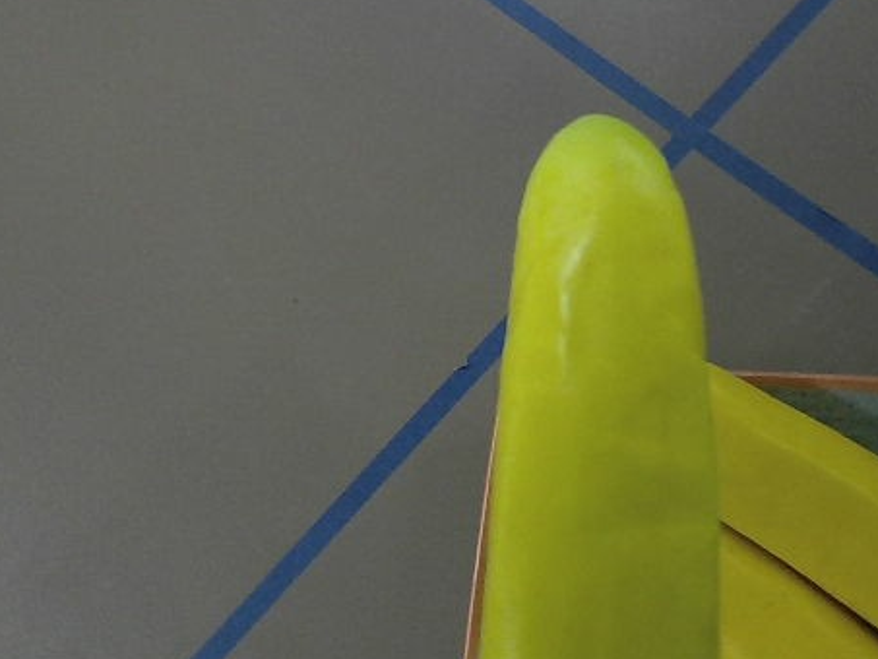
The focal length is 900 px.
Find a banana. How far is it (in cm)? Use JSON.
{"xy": [599, 603], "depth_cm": 11.9}
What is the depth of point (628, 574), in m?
0.121
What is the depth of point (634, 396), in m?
0.131
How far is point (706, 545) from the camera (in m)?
0.127
